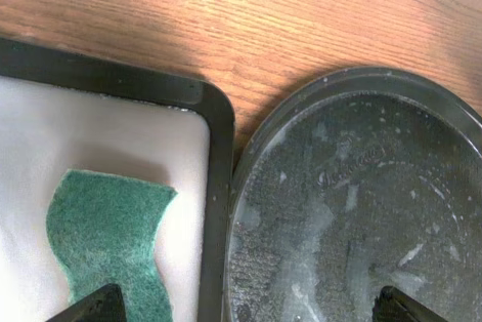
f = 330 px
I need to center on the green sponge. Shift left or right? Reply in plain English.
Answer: Relative to the end effector, the green sponge falls on the left.
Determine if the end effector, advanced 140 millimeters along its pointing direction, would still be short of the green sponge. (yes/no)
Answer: No
